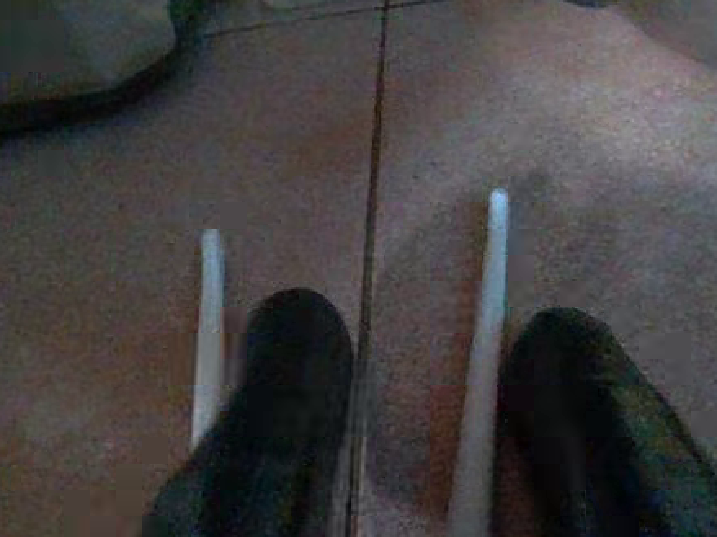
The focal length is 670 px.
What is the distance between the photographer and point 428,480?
0.10 meters

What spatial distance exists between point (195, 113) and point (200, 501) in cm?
15.4

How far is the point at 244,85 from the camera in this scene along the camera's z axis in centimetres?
20.3

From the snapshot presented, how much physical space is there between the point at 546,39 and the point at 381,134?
0.06m

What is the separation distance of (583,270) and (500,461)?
0.04 meters

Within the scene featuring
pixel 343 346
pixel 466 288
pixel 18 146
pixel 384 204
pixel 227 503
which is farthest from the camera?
pixel 18 146

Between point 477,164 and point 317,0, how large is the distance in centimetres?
10.9

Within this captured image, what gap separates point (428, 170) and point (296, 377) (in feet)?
0.27

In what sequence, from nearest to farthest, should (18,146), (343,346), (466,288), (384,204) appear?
1. (343,346)
2. (466,288)
3. (384,204)
4. (18,146)

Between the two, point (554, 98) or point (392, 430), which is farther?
point (554, 98)

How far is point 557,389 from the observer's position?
8.4cm

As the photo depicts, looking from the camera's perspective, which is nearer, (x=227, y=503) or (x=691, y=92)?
(x=227, y=503)

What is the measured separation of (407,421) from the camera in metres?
0.10

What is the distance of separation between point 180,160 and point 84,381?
7.4 cm

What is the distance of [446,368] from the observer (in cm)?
11.2

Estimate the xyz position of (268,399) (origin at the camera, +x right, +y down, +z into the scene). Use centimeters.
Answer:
(-1.0, 1.5, 7.6)

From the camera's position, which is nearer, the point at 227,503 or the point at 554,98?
the point at 227,503

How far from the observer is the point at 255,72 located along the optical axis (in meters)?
0.21

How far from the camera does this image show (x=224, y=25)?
0.23 metres

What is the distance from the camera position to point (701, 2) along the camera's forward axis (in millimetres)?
152

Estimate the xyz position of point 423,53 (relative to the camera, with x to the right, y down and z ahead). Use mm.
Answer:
(19, -62, 196)

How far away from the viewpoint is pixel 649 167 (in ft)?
0.46

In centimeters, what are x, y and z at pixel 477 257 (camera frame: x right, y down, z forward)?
(2.3, -0.2, 13.0)
